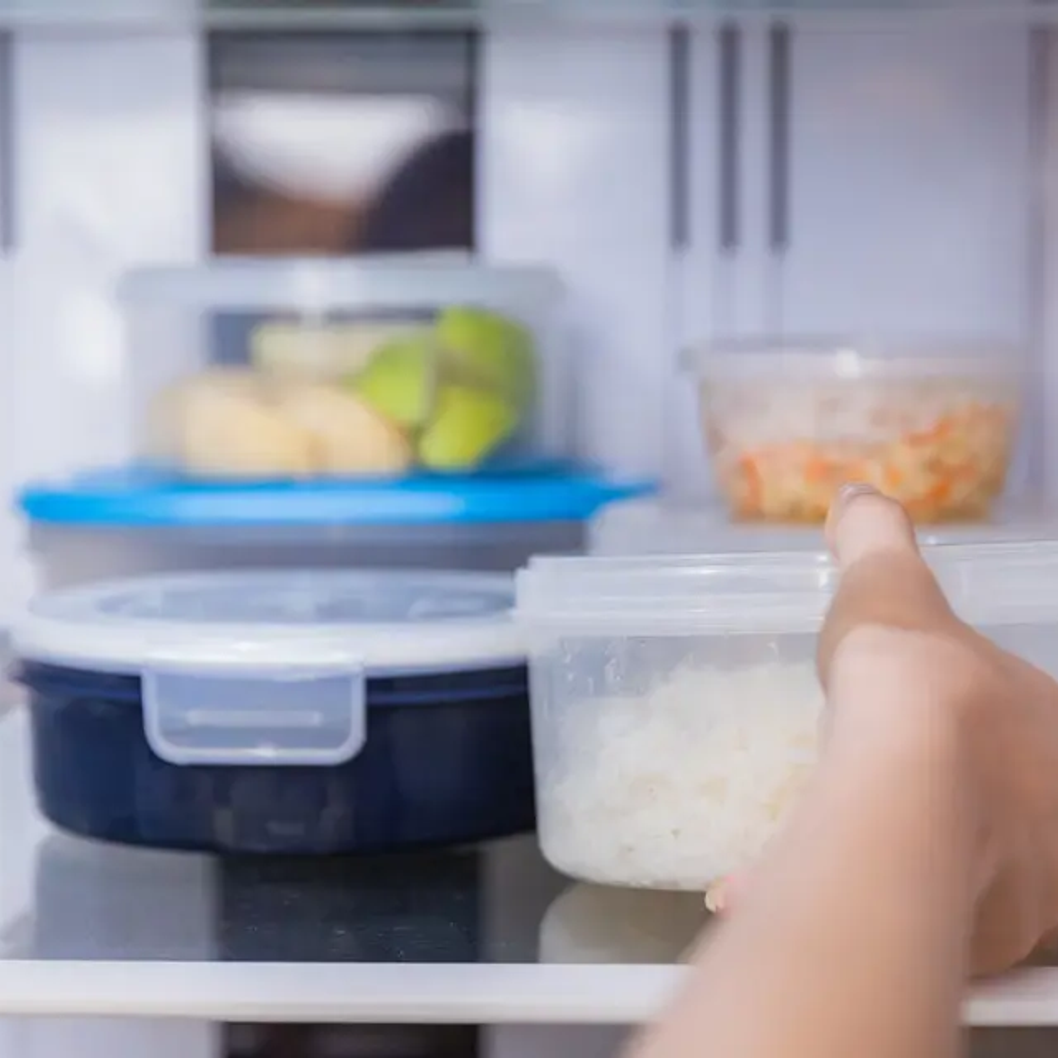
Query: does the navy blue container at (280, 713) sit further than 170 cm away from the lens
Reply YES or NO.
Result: NO
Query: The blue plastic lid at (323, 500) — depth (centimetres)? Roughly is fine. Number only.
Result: 106
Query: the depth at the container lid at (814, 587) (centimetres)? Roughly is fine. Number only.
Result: 89
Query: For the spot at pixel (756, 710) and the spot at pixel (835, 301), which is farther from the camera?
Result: spot at pixel (835, 301)
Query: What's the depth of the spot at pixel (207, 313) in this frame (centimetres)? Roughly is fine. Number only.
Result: 111
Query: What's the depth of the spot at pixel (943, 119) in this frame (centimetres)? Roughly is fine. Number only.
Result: 117
